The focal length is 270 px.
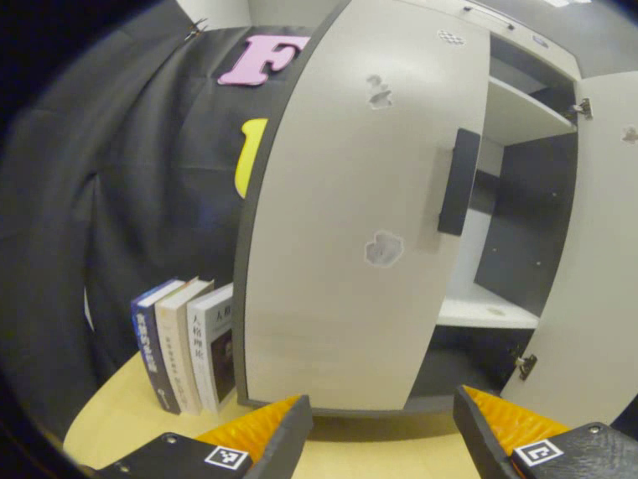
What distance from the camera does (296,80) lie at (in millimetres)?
288

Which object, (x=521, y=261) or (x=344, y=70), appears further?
(x=521, y=261)

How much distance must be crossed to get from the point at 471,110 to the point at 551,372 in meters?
0.520

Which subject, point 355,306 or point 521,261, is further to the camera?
point 521,261

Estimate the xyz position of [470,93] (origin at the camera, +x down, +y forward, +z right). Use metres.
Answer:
(-0.250, 0.289, 0.199)

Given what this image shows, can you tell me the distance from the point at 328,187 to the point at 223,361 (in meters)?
0.428

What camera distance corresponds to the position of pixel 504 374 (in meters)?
0.398

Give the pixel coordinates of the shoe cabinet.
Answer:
(513, 52)

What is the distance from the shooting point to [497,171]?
52.1cm

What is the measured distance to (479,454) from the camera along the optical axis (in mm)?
64

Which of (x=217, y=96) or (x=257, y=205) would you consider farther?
(x=217, y=96)

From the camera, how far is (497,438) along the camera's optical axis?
63 millimetres

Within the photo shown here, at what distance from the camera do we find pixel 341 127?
299 millimetres

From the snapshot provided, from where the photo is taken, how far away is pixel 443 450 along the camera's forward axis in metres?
0.350

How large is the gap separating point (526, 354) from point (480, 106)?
517mm

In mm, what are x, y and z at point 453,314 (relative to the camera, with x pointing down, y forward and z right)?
(133, 366, 209)

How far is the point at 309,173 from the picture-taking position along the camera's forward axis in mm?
308

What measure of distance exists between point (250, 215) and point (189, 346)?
0.964 feet
